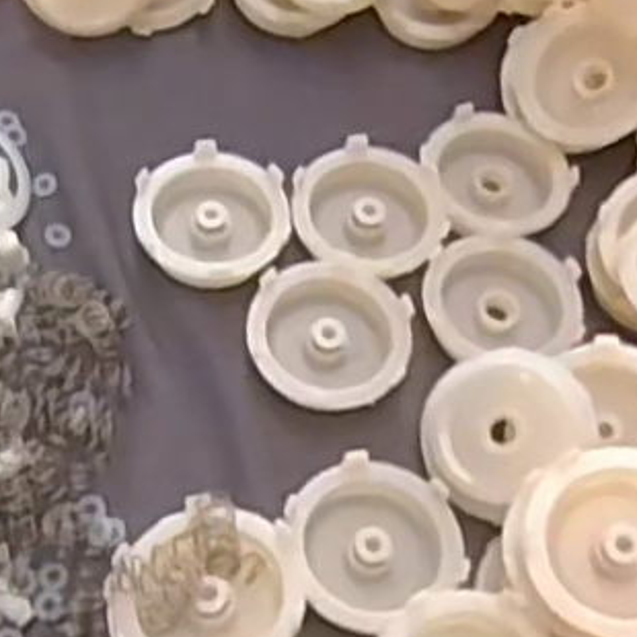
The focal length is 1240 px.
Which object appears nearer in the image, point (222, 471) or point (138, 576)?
point (138, 576)

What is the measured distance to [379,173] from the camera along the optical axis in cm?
45.7

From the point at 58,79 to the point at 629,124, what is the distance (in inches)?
8.55

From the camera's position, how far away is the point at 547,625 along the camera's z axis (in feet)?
1.16

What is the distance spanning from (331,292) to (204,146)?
0.245 ft

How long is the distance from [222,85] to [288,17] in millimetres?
38

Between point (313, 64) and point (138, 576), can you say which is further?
point (313, 64)

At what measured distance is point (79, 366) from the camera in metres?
0.41

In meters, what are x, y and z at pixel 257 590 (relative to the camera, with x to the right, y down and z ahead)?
(-0.018, 0.080, 0.364)

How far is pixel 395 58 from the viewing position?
51.0 centimetres

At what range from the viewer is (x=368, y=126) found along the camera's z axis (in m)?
0.50

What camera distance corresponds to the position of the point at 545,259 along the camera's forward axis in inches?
17.50

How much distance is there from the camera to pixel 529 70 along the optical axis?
0.48 m

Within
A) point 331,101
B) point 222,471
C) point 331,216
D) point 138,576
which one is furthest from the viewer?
point 331,101

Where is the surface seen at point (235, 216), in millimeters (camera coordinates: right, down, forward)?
(-31, -37, 451)

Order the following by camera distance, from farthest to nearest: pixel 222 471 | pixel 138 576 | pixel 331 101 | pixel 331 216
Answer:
pixel 331 101, pixel 331 216, pixel 222 471, pixel 138 576

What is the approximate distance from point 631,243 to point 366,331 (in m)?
0.09

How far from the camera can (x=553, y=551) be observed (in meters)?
0.36

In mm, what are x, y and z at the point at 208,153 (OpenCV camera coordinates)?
(-40, -61, 451)

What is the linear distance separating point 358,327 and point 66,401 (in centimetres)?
10.3

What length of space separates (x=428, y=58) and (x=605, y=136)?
85 millimetres

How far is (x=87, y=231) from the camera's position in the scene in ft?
1.44
